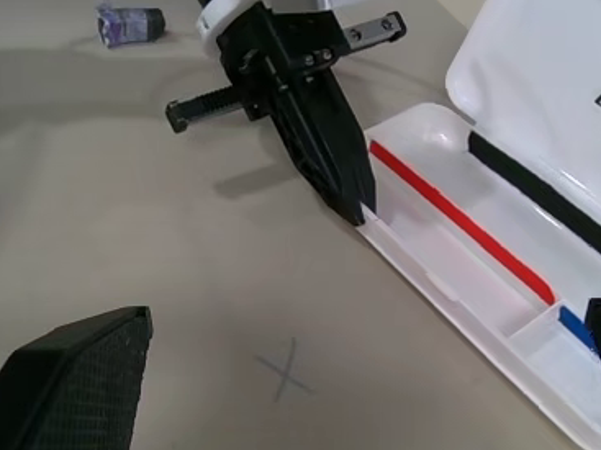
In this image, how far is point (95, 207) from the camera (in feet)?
1.01

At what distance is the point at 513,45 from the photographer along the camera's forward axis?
33.4cm

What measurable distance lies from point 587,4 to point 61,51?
284mm

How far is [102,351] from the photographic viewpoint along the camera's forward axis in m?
0.08

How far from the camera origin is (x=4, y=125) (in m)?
0.34

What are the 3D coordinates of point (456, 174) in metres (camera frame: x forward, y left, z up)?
(0.352, -0.085, 0.027)

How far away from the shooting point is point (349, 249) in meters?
0.31

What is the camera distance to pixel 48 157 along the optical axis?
0.33 metres

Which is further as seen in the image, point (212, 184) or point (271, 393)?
point (212, 184)

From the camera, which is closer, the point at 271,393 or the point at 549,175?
the point at 271,393

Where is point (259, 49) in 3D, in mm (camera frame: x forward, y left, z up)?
(291, 18, 77)

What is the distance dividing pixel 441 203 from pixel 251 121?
0.371 ft

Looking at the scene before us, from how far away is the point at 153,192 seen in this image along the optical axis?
31.9 cm

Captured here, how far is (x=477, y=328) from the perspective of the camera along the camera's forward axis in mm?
271

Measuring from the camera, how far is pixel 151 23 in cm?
38.7

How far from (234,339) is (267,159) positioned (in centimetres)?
11.3

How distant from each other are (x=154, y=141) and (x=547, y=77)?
0.20 meters

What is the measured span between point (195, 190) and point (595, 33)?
0.20 meters

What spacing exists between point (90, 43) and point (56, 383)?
0.36 meters

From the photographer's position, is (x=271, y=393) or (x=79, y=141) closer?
(x=271, y=393)

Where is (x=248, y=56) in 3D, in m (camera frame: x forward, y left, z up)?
(0.295, 0.023, 0.075)
